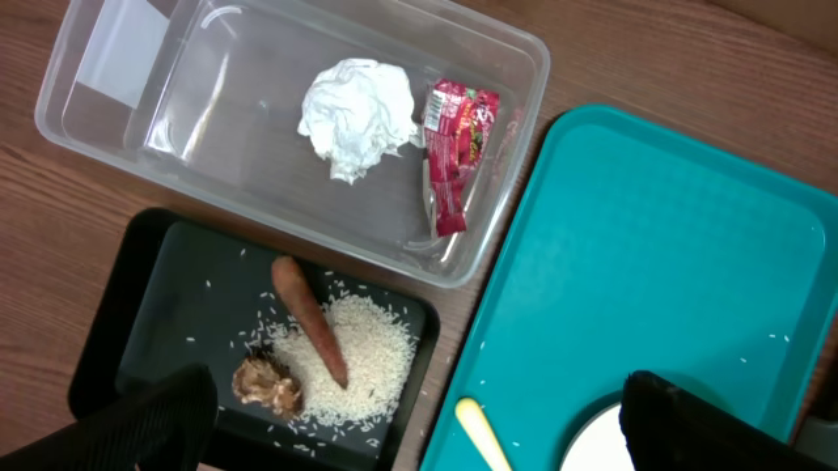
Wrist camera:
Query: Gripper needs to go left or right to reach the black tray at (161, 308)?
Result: left
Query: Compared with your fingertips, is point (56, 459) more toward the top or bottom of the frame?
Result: bottom
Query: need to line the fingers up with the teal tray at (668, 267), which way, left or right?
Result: right
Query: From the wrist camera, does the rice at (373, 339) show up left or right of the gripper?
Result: left
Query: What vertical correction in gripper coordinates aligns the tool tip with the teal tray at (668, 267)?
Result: down 12.8 centimeters
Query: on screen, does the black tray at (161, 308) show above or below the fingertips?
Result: above
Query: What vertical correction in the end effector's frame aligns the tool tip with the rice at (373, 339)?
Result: down 18.0 centimeters
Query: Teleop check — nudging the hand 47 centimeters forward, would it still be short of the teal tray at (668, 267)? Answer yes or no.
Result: no
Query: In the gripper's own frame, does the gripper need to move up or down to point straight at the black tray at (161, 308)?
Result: down
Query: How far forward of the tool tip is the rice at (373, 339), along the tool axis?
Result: approximately 23.3 centimeters
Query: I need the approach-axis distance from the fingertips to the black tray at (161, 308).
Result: approximately 24.3 centimeters
